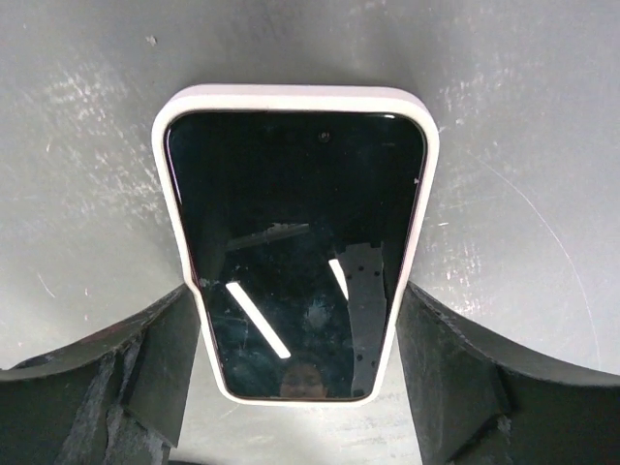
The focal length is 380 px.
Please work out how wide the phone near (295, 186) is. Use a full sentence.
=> The phone near (295, 186) is approximately 7.6 cm in width.
